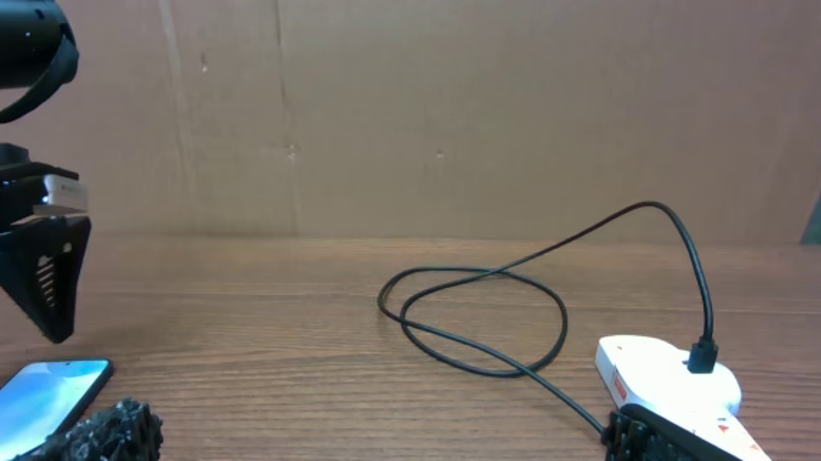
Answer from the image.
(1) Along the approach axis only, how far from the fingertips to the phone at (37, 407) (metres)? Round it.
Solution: 0.19 metres forward.
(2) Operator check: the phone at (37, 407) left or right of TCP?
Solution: Confirmed: left.
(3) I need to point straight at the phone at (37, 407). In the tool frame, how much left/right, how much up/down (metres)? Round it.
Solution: Go 0.26 metres left and 0.17 metres down.
